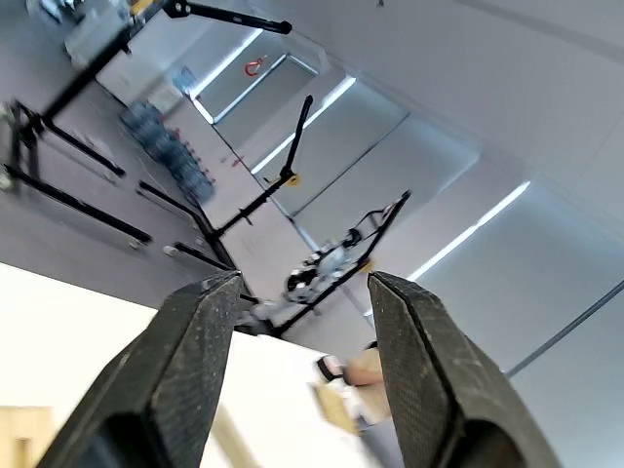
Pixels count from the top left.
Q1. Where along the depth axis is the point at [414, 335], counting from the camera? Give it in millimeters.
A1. approximately 66 mm

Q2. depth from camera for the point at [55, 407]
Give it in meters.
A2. approximately 0.307 m

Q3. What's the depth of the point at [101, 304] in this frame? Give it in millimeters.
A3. approximately 457 mm

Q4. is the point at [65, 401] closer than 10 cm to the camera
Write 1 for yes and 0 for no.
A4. 0

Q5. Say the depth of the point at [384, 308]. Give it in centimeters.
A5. approximately 8.7 cm

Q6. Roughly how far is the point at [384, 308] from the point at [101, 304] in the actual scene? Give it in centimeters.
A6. approximately 50.9 cm

